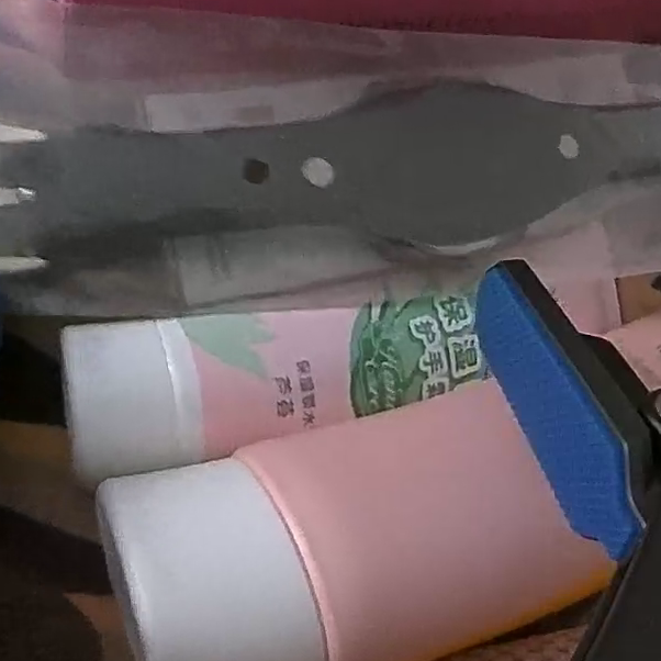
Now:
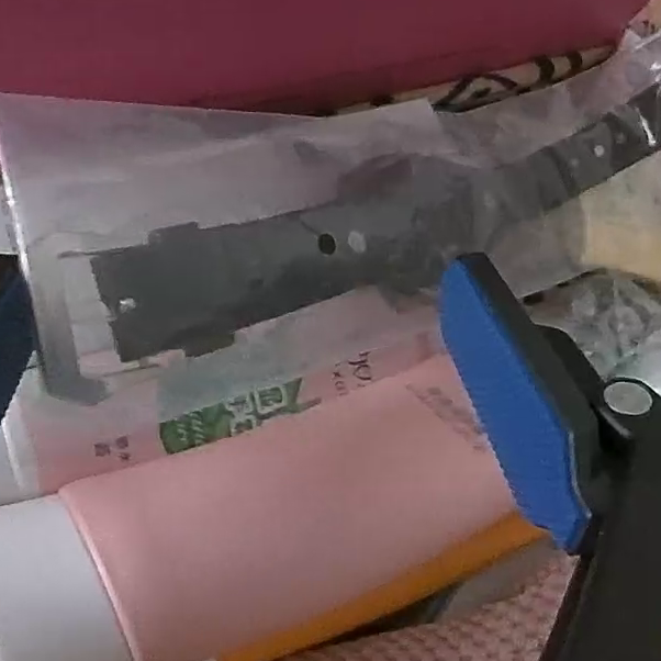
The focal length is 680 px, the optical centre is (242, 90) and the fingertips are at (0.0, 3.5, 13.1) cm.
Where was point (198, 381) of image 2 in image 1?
[390, 335]
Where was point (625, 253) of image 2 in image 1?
out of view
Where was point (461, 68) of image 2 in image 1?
[639, 31]
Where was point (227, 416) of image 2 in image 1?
[421, 377]
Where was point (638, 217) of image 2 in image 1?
out of view
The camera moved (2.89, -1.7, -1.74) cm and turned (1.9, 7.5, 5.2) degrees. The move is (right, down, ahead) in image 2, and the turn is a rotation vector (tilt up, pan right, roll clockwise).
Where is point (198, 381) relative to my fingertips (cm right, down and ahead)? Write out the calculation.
Same point in image 1: (390, 335)
Lens distortion: too large to triangulate
Estimated depth ~ 14.9 cm
Right of the camera ~ -1.0 cm
Down from the camera ~ 6.8 cm
From the fingertips = (right, down, depth) - fingertips = (-1.0, 6.8, 14.9) - (0.0, 3.5, 13.1) = (-1.0, 3.3, 1.8) cm
Between the fingers? no
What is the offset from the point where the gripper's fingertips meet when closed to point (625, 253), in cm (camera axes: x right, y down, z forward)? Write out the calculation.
Same point in image 1: out of view, so can't triangulate
Estimated depth ~ 21.1 cm
Right of the camera ~ 13.7 cm
Down from the camera ~ 5.8 cm
From the fingertips = (right, down, depth) - fingertips = (13.7, 5.8, 21.1) - (0.0, 3.5, 13.1) = (13.7, 2.3, 8.0) cm
Between the fingers? no
